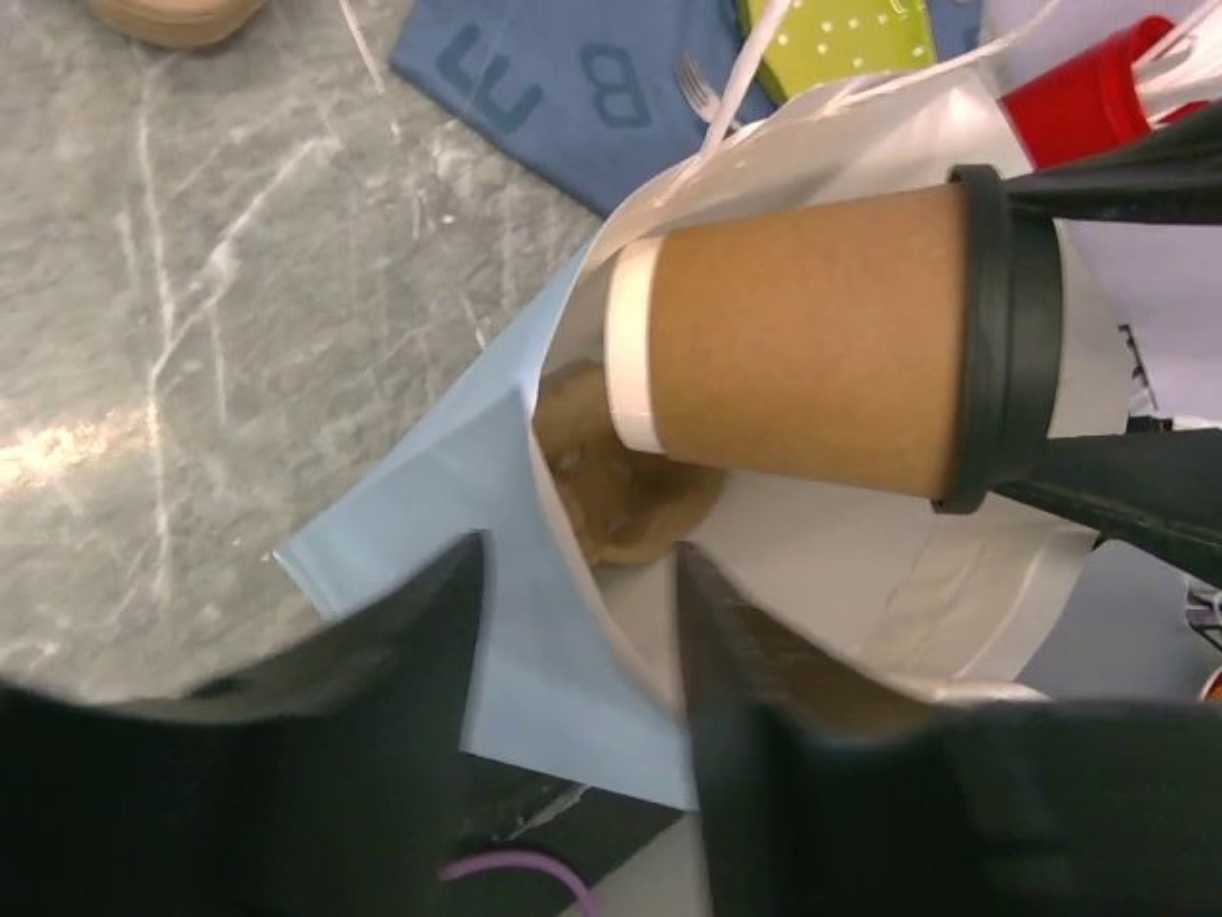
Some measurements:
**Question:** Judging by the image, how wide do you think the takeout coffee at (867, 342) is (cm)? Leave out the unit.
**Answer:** 7

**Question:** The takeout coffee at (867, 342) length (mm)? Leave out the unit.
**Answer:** 104

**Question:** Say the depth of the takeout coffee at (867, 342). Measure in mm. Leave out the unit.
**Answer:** 166

